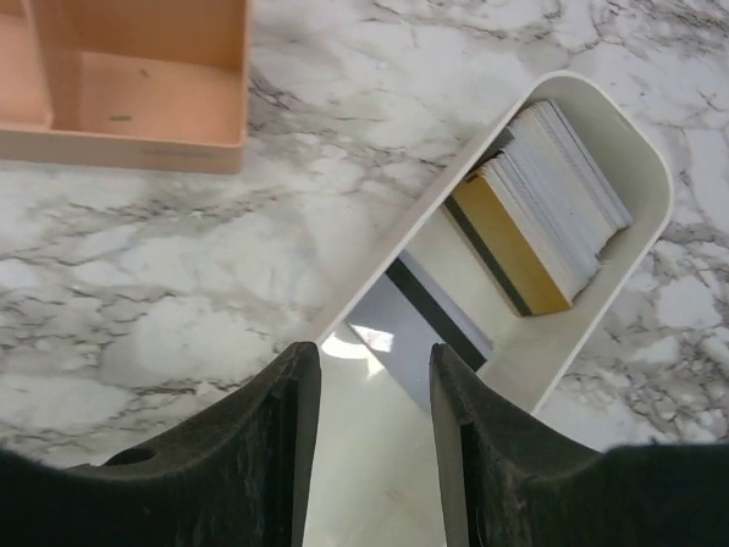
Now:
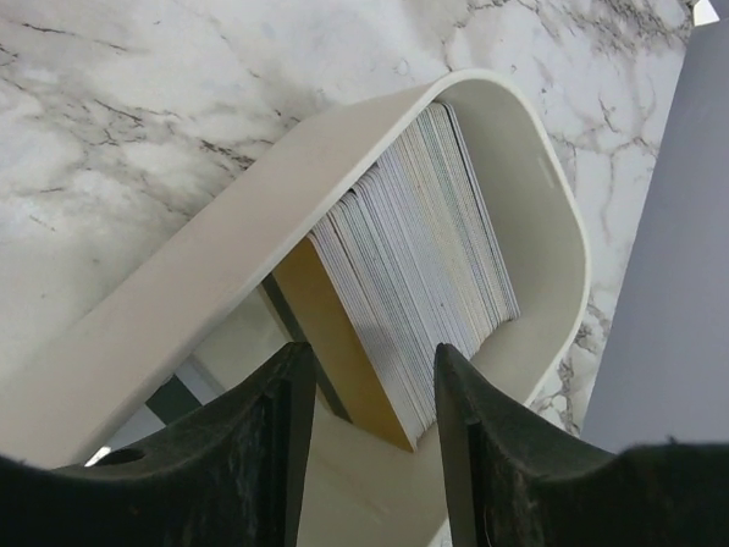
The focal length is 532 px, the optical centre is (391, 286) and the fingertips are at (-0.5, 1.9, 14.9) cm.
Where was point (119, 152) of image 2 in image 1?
[381, 169]
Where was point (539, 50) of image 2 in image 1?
[631, 68]
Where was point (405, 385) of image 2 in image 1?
[556, 266]
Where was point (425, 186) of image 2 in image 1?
[545, 147]
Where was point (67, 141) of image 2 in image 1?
[358, 167]
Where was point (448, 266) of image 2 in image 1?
[570, 192]
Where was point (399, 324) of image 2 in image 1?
[545, 224]
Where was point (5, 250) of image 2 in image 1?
[337, 221]
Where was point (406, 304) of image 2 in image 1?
[546, 212]
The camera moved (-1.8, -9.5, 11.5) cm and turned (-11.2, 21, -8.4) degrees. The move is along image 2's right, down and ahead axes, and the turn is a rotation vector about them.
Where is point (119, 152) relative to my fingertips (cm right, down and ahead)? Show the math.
Match in image 1: (381, 169)
Lens distortion: small
With the camera's turn undone = (381, 169) rotated by (11.2, -21, 8.4) degrees = (196, 23)
Shift in y = 23 - 152 = -129 px
Pixels from centre = 23 - 286 = -263 px
Depth = (focal length × move down - pixels from centre × move ahead) / shift = (532 × (-9.5) - (-263) × 11.5) / (-129) = (-5054 - (-3024.5)) / (-129) = -2029.5 / (-129) = 15.7 cm
Right of the camera = (x - centre x) × depth / focal length = (119 - 391) × 15.7 / 532 = -8.0 cm
Down from the camera = (y - centre y) × depth / focal length = (152 - 286) × 15.7 / 532 = -4.0 cm
From the fingertips = (right, down, depth) - fingertips = (-8.0, -4.0, 15.7) - (-0.5, 1.9, 14.9) = (-7.5, -5.9, 0.8) cm
If I closed now, would that point be between the fingertips? no
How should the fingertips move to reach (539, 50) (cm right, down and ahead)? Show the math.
Match in image 1: (631, 68)
Lens distortion: small
With the camera's turn undone = (631, 68) rotated by (11.2, -21, 8.4) degrees = (469, -10)
Shift in x = 469 - 539 = -70 px
Pixels from centre = 469 - 391 = 78 px
Depth = (focal length × move right - pixels from centre × move ahead) / shift = (532 × (-1.8) - 78 × 11.5) / (-70) = (-957.6 - 897) / (-70) = -1854.6 / (-70) = 26.5 cm
Right of the camera = (x - centre x) × depth / focal length = (539 - 391) × 26.5 / 532 = 7.4 cm
Down from the camera = (y - centre y) × depth / focal length = (50 - 286) × 26.5 / 532 = -11.8 cm
From the fingertips = (right, down, depth) - fingertips = (7.4, -11.8, 26.5) - (-0.5, 1.9, 14.9) = (7.9, -13.7, 11.6) cm
If I closed now, would that point be between the fingertips? no
